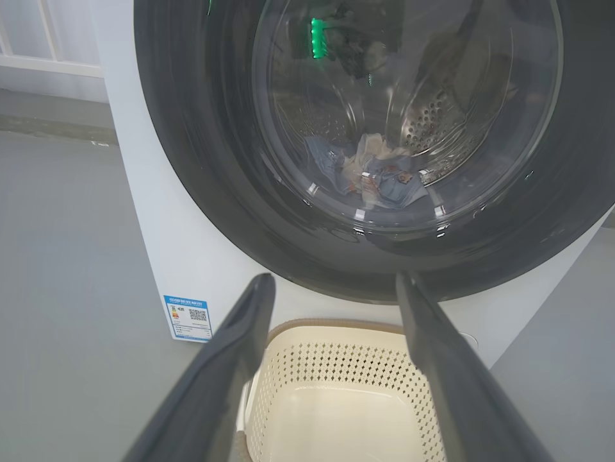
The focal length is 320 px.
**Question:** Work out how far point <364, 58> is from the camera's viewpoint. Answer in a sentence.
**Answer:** I'd say 0.302 meters.

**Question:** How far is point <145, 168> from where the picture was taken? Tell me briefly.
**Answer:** Roughly 0.363 meters from the viewpoint.

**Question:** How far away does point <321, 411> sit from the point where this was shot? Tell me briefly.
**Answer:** Somewhere near 0.489 meters.

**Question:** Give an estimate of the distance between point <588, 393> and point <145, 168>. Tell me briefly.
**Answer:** Somewhere around 0.803 meters.

